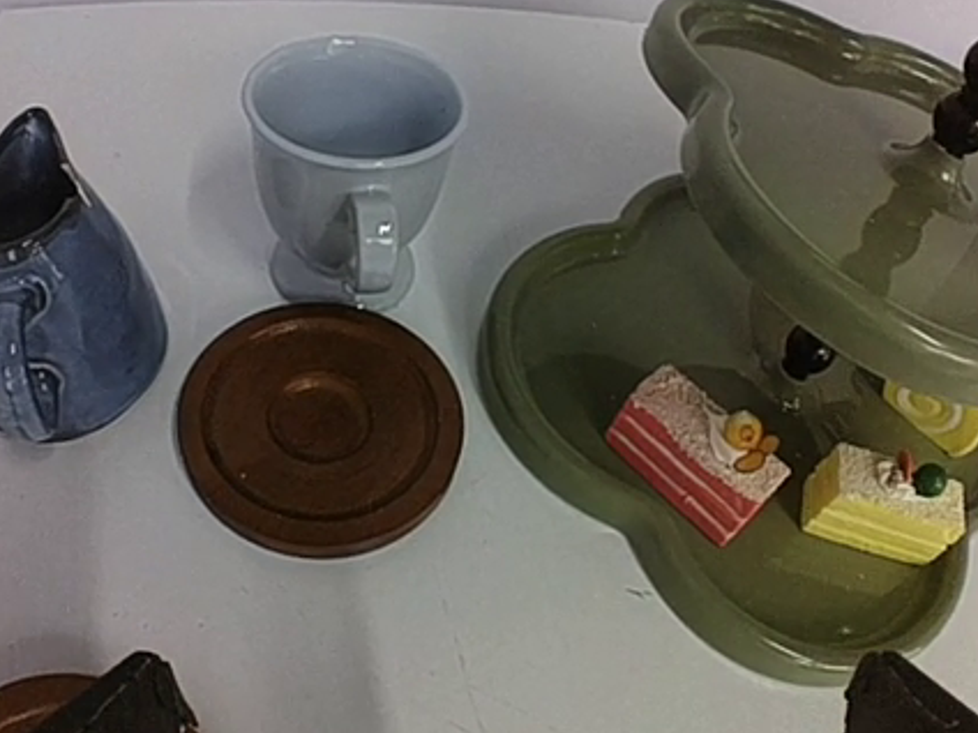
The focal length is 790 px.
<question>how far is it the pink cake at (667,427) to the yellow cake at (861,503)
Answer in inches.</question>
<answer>The distance is about 3.4 in.</answer>
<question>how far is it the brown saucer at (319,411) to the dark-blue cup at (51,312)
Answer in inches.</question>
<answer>The distance is about 4.2 in.</answer>
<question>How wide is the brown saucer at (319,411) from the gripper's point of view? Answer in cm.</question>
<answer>It measures about 10.7 cm.</answer>
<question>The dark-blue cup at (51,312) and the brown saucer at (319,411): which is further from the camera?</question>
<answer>The brown saucer lies farther out.</answer>
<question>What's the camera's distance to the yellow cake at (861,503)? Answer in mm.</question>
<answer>Roughly 285 mm.</answer>
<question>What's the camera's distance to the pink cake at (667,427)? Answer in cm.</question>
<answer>28.8 cm, roughly.</answer>
